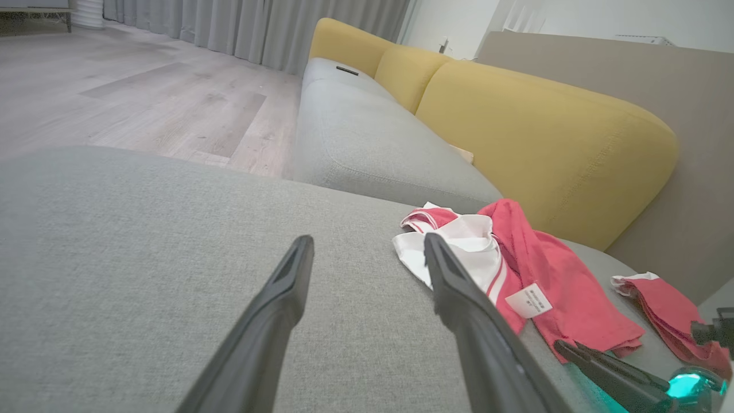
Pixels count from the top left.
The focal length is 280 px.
(1) What's the distance to point (451, 298) from the camera position in centimeters?
Solution: 7.7
(2) please estimate depth for point (101, 359)
I need it in centimeters.
Solution: 14.2
(3) What's the z-distance of point (640, 201) from the camera in centimeters?
Solution: 72.2
(4) What's farther from the viewpoint: point (568, 269) or point (377, 331)?
Solution: point (568, 269)
